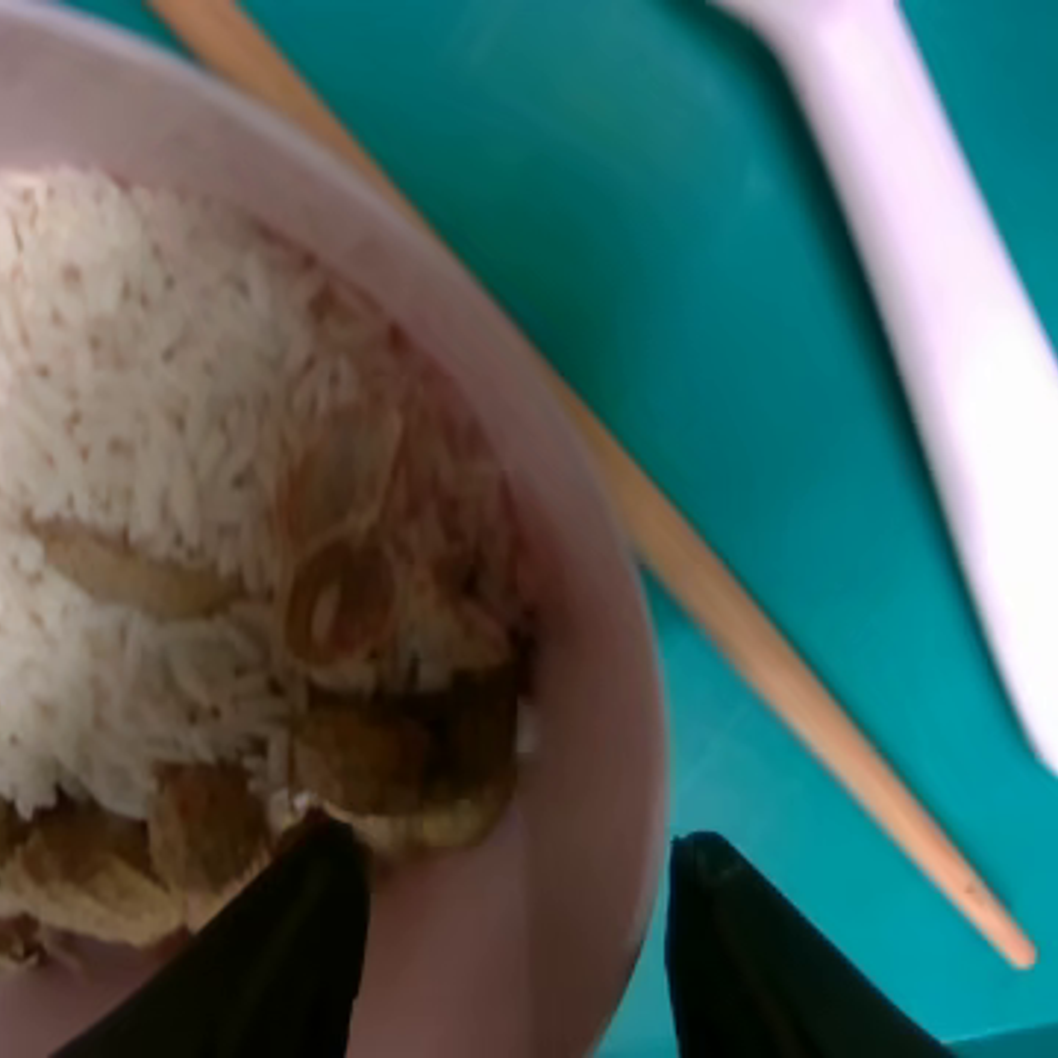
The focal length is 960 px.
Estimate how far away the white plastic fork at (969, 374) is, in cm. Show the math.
True size ~ 1.7 cm
Edge pixels: (910, 399), (1048, 341)
Apparent size = sqrt((1048 - 910)**2 + (399 - 341)**2) = 150 px
Depth = focal length * true size / apparent size = 960 * 1.7 / 150 = 10.9 cm
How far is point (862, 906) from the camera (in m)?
0.138
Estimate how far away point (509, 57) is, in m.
0.104
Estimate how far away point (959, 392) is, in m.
0.111
